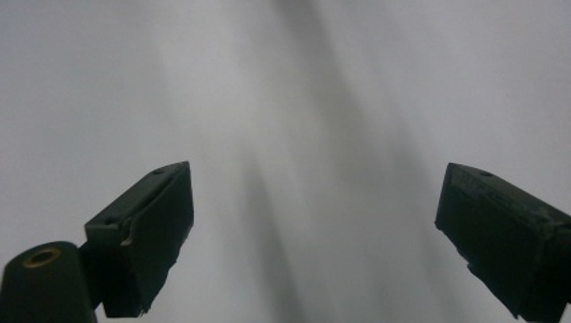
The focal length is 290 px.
**Farther one, pixel (337, 230) or pixel (509, 229)?**
pixel (337, 230)

**How much depth separates pixel (217, 280) from pixel (178, 19) (meters)? Just the number.**
0.038

**I want to know how far pixel (37, 178) is from the camera. [meters] Just the number.**
0.164

**How far back from the lens is pixel (420, 148) (meters)? Just the number.**
0.185

**Between pixel (178, 19) and pixel (337, 230), what's the distance (meters)? Just the number.**
0.171

**Measure pixel (420, 148) to pixel (217, 280), straight line. [meters] Just the number.**
0.145

**I want to know how far pixel (109, 78) is from the camera. [meters] Just the number.**
0.181

**How far does pixel (109, 78) sit from pixel (509, 229) (meters)? Just the number.**
0.208

